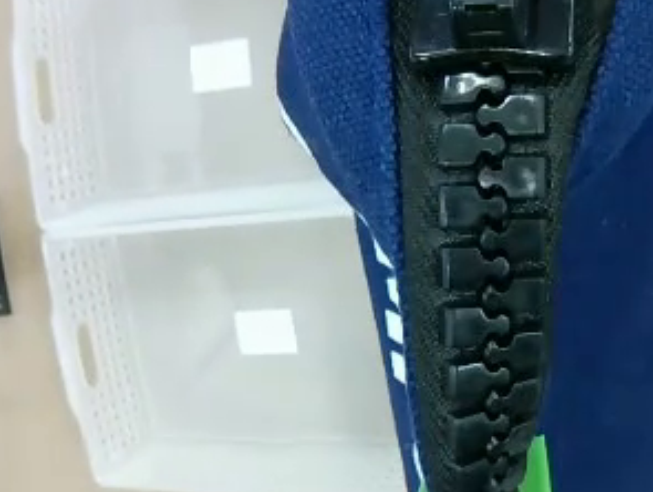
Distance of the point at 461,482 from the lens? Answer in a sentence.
That's 3.9 in.

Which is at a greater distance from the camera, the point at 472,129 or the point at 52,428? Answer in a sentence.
The point at 52,428 is deeper.

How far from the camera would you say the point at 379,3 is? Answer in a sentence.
The point at 379,3 sits about 3.9 in away.

